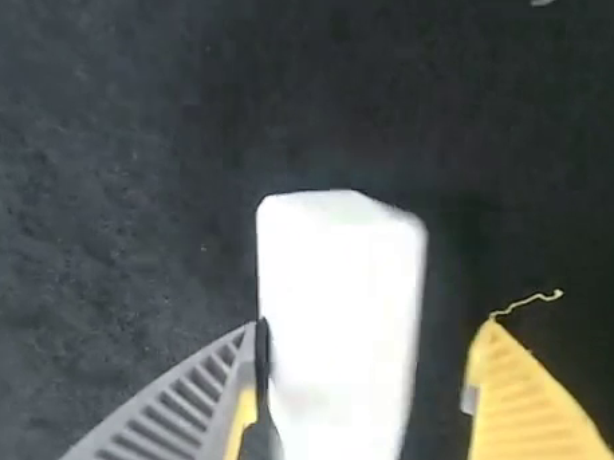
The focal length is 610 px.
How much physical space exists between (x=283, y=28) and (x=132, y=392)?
0.262 feet

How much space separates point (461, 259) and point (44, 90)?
0.272ft

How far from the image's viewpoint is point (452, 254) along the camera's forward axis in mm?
118

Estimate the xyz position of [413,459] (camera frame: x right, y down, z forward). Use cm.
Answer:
(2.3, 5.0, 13.4)

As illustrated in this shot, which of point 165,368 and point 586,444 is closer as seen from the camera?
point 586,444

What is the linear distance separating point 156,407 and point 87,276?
36 millimetres

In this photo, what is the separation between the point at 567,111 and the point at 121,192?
0.270 feet

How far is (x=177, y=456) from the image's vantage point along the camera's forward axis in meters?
0.09

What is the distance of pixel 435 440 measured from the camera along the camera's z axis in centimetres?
13.2

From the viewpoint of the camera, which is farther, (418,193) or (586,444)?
(418,193)

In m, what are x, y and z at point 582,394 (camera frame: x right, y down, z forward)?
(0.057, 0.034, 0.128)

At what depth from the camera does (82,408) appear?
13.0cm

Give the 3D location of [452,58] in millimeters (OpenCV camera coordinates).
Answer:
(25, -30, 107)

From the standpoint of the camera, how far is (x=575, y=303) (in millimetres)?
121

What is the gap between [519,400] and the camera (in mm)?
101

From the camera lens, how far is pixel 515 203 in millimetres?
115

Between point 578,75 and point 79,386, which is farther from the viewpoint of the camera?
point 79,386

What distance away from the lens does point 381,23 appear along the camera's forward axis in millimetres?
106

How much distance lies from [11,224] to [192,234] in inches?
1.37

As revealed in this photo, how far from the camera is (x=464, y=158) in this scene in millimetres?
113

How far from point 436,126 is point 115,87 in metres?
0.06
